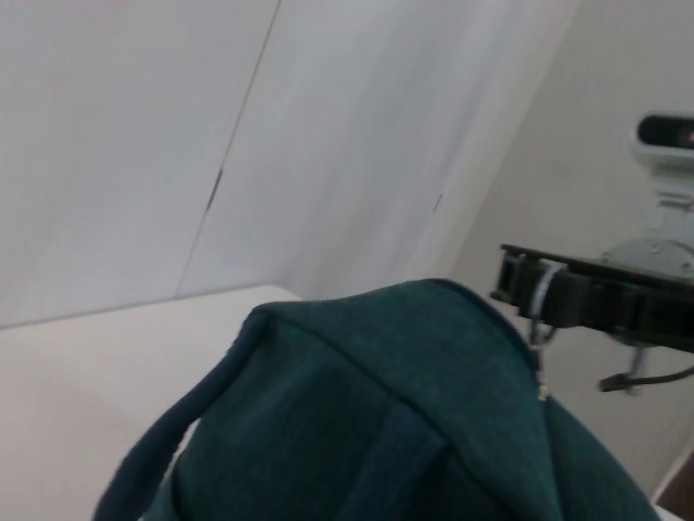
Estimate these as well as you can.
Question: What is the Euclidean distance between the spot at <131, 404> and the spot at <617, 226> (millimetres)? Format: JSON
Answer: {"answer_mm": 1349}

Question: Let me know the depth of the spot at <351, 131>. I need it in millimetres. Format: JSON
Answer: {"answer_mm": 862}

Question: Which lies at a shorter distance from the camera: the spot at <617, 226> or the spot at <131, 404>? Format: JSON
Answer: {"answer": "spot at <131, 404>"}

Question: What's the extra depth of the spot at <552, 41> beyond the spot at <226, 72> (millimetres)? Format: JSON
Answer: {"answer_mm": 911}

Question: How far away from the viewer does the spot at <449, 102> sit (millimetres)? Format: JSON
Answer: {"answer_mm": 1122}

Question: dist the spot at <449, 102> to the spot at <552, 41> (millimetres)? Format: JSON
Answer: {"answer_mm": 540}

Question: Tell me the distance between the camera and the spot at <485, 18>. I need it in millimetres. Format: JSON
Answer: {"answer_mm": 1081}

